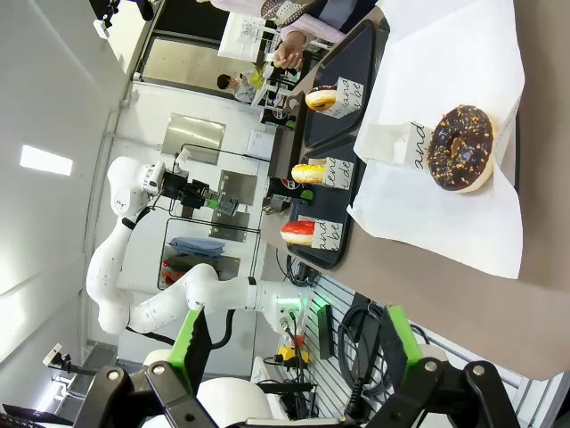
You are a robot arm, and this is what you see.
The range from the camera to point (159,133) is 76.3 in.
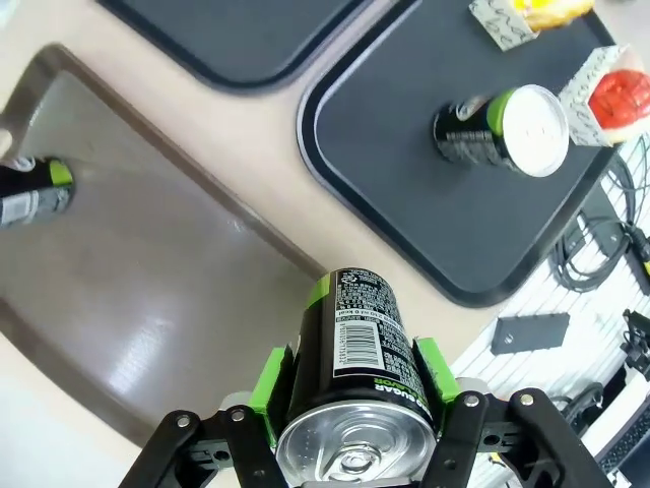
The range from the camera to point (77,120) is 9.8 in.
